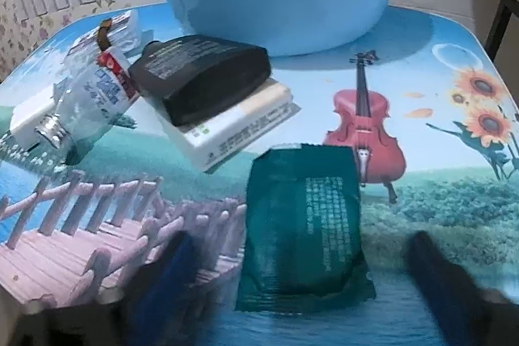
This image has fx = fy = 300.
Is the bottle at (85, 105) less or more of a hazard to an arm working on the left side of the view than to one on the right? More
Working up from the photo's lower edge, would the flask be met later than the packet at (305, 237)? Yes
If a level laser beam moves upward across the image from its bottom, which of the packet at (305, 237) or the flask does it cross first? The packet
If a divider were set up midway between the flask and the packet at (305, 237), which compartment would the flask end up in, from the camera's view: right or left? Left
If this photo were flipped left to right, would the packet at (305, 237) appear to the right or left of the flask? Left
